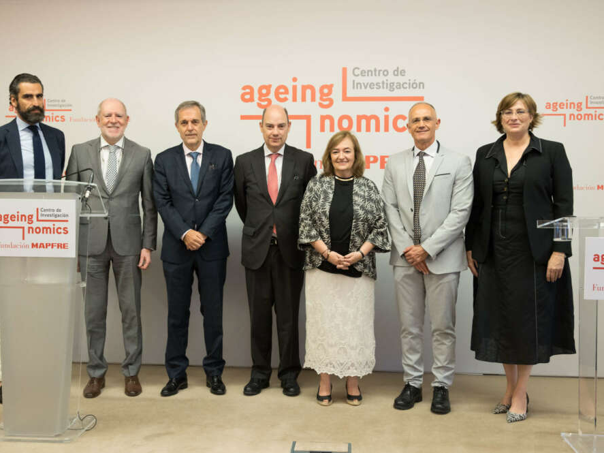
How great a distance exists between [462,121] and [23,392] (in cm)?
346

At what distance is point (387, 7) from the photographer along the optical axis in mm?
4494

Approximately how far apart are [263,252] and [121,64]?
80.3 inches

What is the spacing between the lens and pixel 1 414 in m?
3.45

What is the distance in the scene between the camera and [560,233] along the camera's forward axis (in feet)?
9.67

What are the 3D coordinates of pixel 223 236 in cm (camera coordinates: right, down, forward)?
(-53, 6, 394)

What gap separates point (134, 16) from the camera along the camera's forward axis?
181 inches

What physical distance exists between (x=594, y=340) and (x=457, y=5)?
277 cm

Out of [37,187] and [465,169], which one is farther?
[465,169]

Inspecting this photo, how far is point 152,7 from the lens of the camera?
4.60m

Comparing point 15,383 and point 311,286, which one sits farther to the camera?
point 311,286

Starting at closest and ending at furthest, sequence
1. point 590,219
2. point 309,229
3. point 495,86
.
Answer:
point 590,219
point 309,229
point 495,86

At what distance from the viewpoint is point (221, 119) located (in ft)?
15.1

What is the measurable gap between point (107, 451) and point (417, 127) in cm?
251

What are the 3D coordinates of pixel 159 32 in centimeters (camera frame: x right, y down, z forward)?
(-113, -153, 461)

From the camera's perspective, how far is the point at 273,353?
460 centimetres

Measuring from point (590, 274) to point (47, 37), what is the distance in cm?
425

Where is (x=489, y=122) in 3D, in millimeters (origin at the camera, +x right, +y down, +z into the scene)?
(1426, -794, 4489)

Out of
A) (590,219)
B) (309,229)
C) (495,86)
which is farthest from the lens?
(495,86)

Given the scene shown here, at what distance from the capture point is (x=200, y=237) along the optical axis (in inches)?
149

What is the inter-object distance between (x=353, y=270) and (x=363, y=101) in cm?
160

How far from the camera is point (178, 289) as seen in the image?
12.8 feet

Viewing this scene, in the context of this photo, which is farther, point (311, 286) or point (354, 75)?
point (354, 75)
